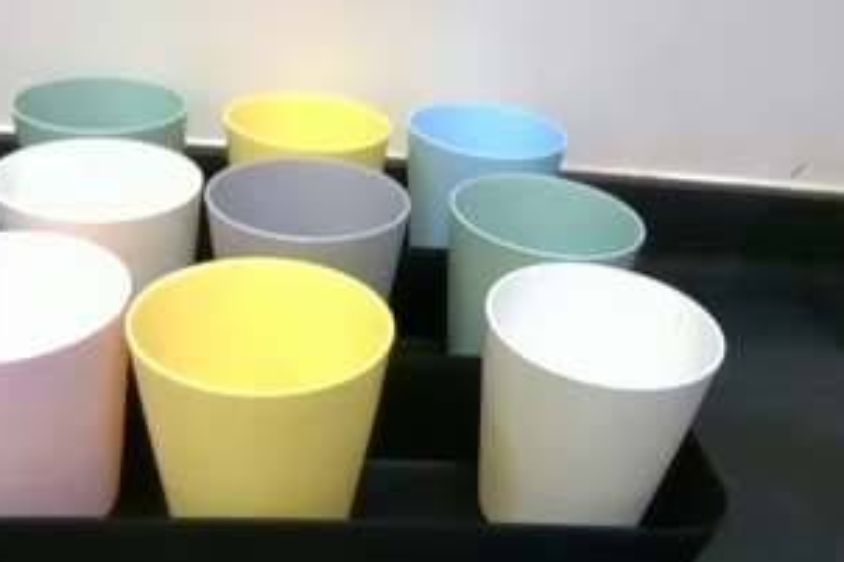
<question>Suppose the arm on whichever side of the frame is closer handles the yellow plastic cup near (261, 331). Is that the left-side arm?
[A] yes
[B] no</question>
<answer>A</answer>
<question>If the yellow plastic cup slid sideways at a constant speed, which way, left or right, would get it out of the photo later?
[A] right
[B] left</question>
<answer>A</answer>
